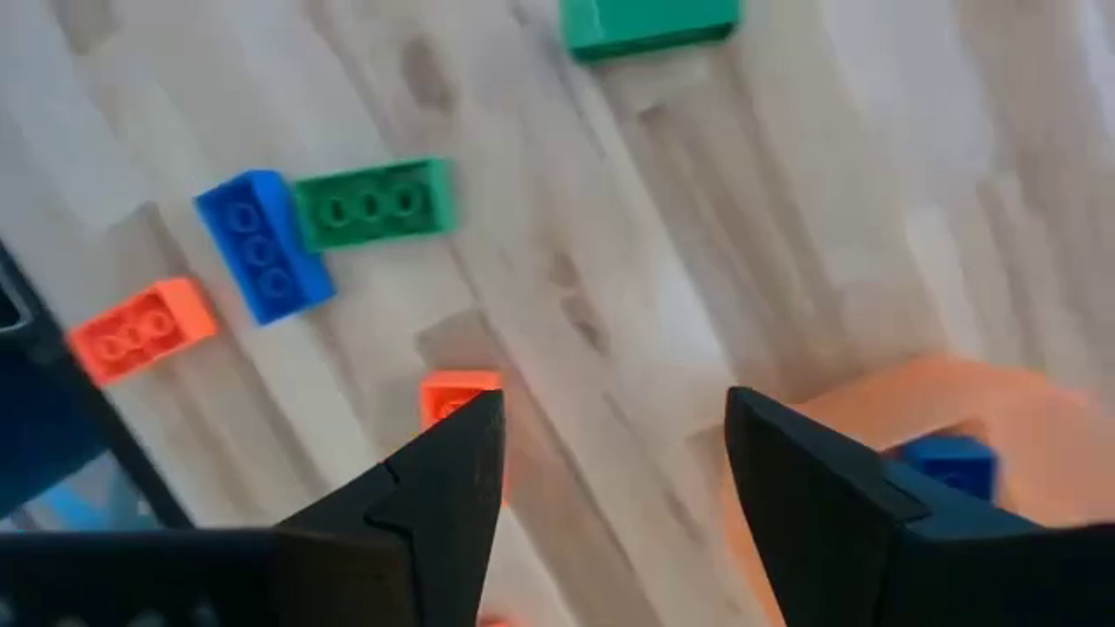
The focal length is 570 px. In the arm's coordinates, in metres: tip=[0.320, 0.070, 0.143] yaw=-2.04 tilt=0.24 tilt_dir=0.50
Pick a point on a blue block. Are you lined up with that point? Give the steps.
Blue block: at (246, 208)
Going straight down, the gripper lands at: (659, 281)
Gap right in the image ~ -0.183 m
Gap up in the image ~ 0.032 m
Image right, in the arm's axes = (cos(yaw), sin(yaw)) = (cos(-2.04), sin(-2.04)) = (-0.452, -0.892)
Image up, in the arm's axes = (-sin(yaw), cos(yaw)) = (0.892, -0.452)
Move = gap right * image right + gap up * image up = -0.183 * (-0.452, -0.892) + 0.032 * (0.892, -0.452) = (0.111, 0.149) m
Goal = tip + move = (0.320, 0.070) + (0.111, 0.149) = (0.431, 0.219) m
Distance to move = sqrt(0.111**2 + 0.149**2) = 0.186 m
Lined up (within 0.02 m)? 0.186 >= 0.02, so no
